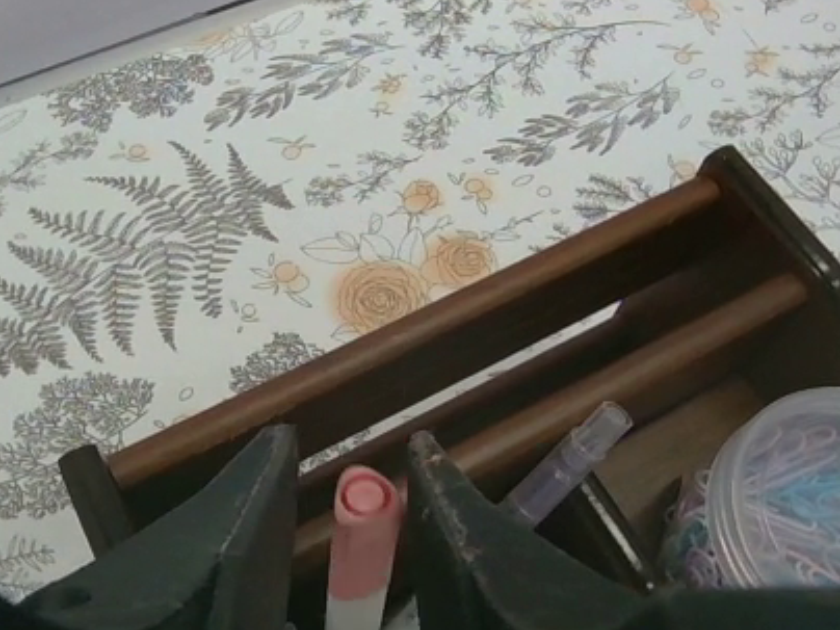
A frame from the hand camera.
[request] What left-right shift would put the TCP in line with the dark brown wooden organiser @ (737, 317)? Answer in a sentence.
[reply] Lining my fingers up with the dark brown wooden organiser takes a sideways move of 9.5 centimeters to the right.
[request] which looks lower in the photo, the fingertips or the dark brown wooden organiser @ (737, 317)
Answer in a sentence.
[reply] In the photo, the fingertips appear lower than the dark brown wooden organiser @ (737, 317).
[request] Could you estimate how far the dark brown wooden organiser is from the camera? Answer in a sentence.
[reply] The dark brown wooden organiser appears at a camera distance of 19.8 centimeters.
